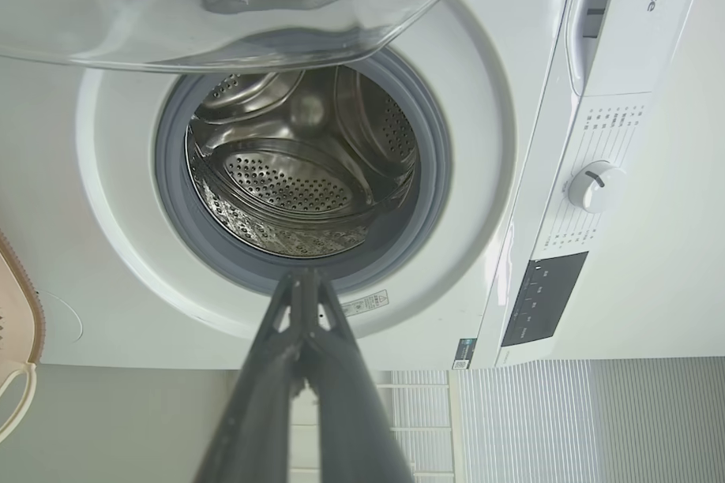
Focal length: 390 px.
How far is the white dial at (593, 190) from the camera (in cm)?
41.2
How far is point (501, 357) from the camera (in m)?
0.584
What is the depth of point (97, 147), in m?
0.441
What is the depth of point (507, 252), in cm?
48.0
